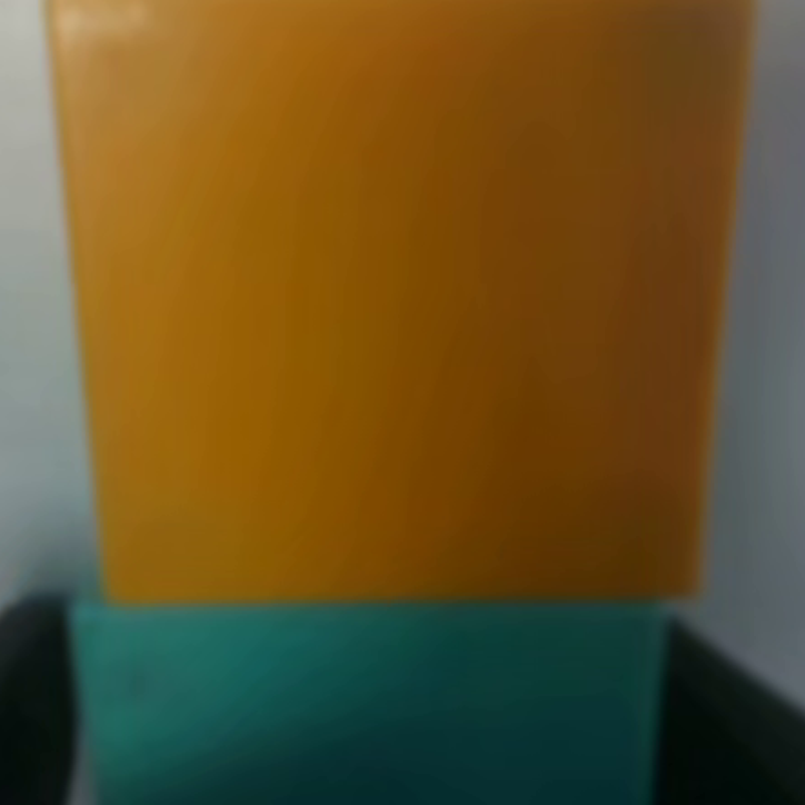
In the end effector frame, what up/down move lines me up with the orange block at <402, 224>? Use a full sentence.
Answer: Seen from the wrist camera, the orange block at <402, 224> sits off the gripper axis vertically, at 2.1 in up.
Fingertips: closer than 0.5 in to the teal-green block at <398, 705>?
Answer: nope
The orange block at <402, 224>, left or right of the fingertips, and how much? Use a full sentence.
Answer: The sideways correction needed to align the end effector with the orange block at <402, 224> is 0.2 in right.
